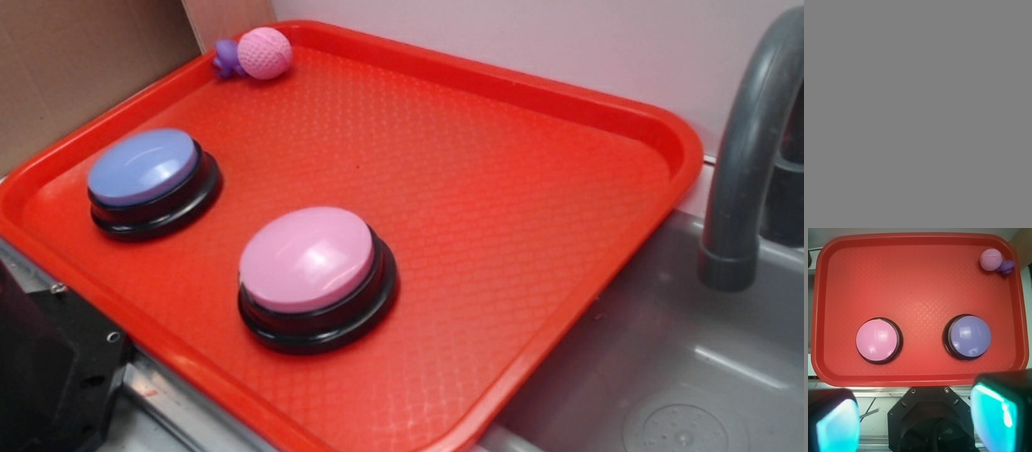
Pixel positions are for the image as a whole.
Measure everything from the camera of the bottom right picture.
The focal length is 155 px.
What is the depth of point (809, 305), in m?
0.308
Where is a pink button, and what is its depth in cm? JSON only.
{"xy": [877, 340], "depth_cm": 26.3}
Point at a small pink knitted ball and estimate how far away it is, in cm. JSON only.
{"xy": [991, 259], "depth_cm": 28.7}
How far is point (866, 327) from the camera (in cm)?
26.5
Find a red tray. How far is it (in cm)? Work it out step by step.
Position in the image: (915, 279)
Endpoints: (813, 312), (1024, 307)
Apparent span = √((1024 - 813)² + (312 - 307)²) = 211 px
True span ≈ 42.2 cm
Distance from the camera = focal length × true span / apparent span = 155 × 42.2 / 211 = 31.0 cm
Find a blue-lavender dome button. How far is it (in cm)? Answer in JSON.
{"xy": [969, 336], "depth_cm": 26.8}
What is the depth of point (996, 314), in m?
0.310
